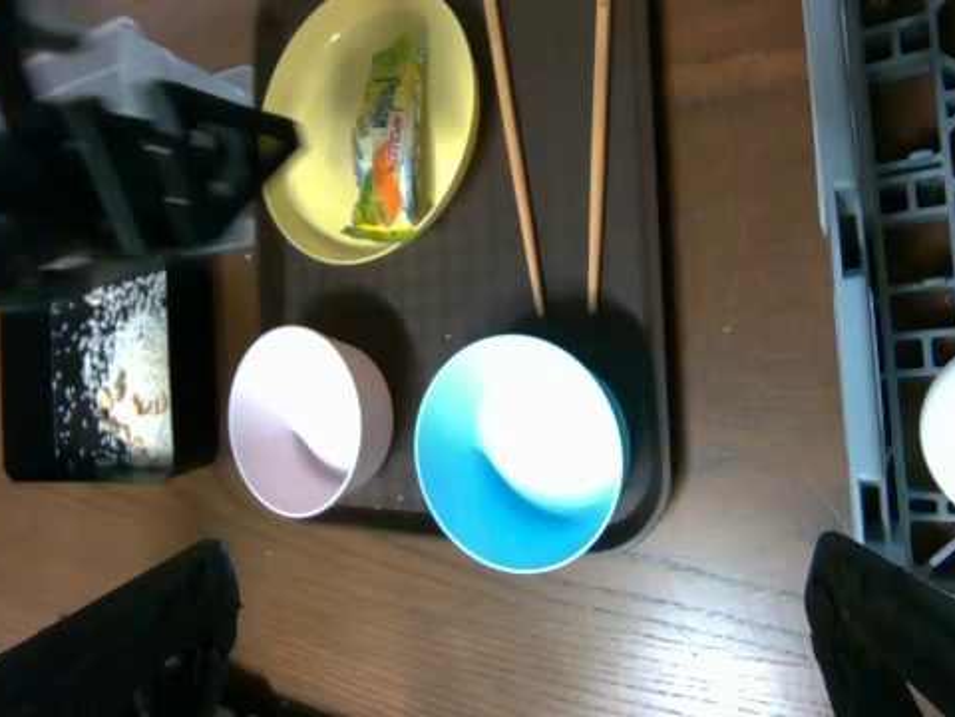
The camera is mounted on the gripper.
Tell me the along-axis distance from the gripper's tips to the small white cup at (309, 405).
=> 32.2 cm
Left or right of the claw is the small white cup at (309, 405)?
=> left
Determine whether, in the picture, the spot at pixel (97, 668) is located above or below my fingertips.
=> below
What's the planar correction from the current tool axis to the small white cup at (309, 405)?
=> left by 14.2 cm, down by 14.7 cm
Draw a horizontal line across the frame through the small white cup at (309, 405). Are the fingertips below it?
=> yes
